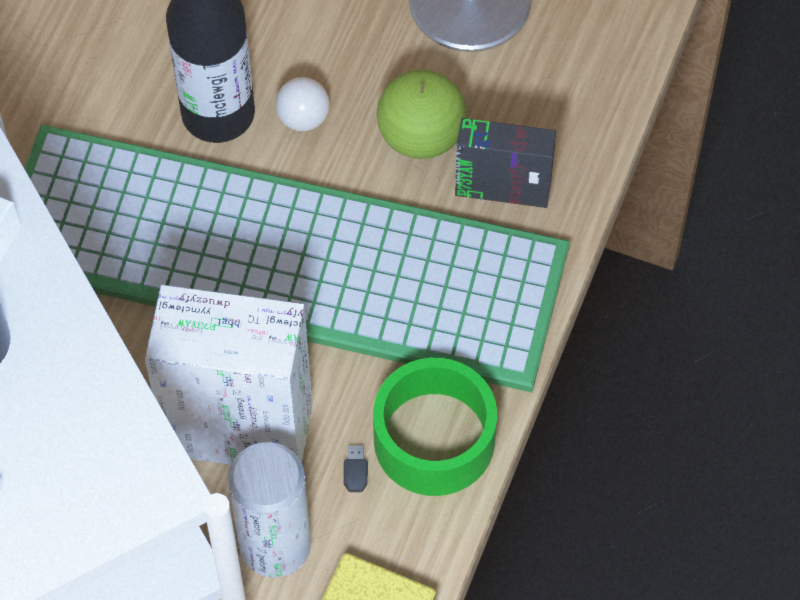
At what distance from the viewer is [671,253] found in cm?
261.3

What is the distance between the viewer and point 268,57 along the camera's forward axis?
2.014m

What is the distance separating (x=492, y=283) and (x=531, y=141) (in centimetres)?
11.4

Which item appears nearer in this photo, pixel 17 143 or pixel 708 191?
pixel 17 143

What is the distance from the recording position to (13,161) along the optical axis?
163.4 centimetres

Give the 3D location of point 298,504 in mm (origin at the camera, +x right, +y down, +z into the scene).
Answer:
(-71, 142, 1710)

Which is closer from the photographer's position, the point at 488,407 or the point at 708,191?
the point at 488,407

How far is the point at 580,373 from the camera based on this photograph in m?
2.589

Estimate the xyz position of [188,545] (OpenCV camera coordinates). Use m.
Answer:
(-0.142, 0.165, 1.656)

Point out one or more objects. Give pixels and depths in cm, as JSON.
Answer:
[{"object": "can", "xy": [270, 509], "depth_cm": 169.2}, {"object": "plug", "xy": [355, 470], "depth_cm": 183.7}]

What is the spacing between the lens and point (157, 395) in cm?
175.5

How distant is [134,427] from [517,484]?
3.388ft

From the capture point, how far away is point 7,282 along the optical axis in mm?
1593

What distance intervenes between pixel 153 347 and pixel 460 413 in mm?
276

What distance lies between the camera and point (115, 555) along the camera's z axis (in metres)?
1.507

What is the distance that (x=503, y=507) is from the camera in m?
2.520

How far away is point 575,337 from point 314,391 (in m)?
0.773
